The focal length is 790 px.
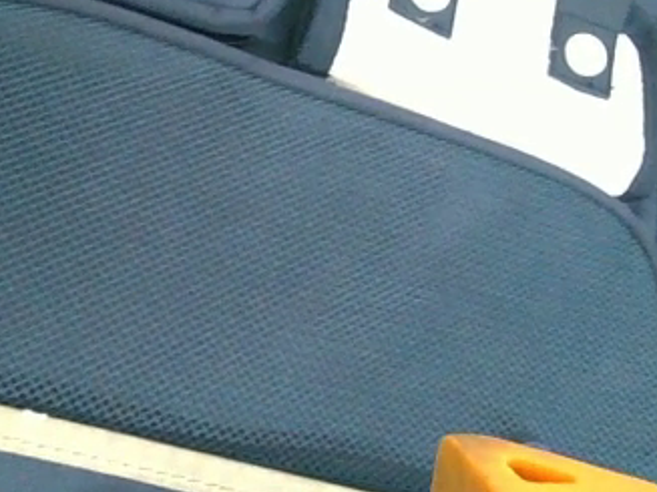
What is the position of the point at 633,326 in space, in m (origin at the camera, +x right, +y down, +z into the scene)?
(0.087, 0.023, 0.247)

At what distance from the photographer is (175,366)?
0.587 ft

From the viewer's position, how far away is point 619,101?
0.27 metres

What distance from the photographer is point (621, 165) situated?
26.5 centimetres

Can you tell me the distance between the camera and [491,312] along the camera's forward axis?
0.23 meters

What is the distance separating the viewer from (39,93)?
0.568 ft

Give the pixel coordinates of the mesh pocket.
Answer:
(205, 258)

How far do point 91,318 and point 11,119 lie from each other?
0.05 metres

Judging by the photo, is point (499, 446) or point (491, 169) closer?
point (499, 446)

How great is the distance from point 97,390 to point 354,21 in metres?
0.13

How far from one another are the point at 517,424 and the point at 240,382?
8.0 cm

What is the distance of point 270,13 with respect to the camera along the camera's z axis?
8.41 inches

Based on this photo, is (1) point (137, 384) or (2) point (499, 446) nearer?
(2) point (499, 446)

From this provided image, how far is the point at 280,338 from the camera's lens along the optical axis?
0.19 metres

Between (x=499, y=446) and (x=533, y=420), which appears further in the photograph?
(x=533, y=420)

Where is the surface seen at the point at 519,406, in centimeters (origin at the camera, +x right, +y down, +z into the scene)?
(5.0, 4.2, 22.3)

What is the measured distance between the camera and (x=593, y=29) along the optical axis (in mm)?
269

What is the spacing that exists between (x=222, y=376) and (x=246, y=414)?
1.1cm
